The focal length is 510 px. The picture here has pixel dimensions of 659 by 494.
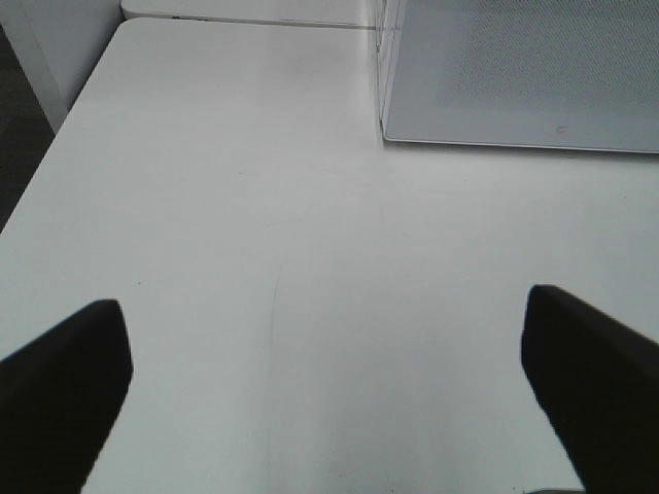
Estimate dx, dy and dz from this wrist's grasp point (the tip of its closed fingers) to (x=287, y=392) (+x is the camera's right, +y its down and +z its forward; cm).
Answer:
(-2.9, 9.1, 25.0)

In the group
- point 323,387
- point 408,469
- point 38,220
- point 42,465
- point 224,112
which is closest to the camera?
point 42,465

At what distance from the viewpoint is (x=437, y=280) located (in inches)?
17.27

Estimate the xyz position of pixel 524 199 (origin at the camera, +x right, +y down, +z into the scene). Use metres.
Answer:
(0.194, -0.025, 0.503)

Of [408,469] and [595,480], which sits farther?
[408,469]

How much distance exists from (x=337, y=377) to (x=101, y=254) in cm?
23.3

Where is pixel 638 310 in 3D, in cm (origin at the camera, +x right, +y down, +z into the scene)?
(25.7, 7.1, 42.4)

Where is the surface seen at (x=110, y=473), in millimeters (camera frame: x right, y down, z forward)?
(-141, 162, 334)

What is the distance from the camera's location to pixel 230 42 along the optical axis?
0.675 meters

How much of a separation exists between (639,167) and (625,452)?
0.533 m

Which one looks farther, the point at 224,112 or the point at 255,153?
the point at 224,112

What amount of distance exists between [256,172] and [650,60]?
372mm

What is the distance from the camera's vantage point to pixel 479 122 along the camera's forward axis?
510 millimetres

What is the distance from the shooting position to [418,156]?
21.22 inches

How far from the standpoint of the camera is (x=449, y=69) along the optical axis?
1.506ft

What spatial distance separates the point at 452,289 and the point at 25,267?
1.194 ft

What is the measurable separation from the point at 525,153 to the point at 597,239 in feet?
0.398

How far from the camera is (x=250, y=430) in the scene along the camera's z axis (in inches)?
13.91

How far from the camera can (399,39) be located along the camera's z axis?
449 millimetres

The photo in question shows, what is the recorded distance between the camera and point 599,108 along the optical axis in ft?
1.608

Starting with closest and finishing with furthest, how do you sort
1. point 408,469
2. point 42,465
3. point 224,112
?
1. point 42,465
2. point 408,469
3. point 224,112

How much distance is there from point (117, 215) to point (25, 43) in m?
0.204

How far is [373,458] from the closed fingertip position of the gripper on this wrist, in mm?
258

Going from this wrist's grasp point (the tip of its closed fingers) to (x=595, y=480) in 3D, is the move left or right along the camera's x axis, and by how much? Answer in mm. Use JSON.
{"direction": "right", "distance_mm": 51}

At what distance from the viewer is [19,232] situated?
46.1 centimetres

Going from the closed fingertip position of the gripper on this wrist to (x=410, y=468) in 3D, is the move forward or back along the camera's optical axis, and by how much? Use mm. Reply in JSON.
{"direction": "forward", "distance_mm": 219}

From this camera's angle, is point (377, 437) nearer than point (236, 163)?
Yes
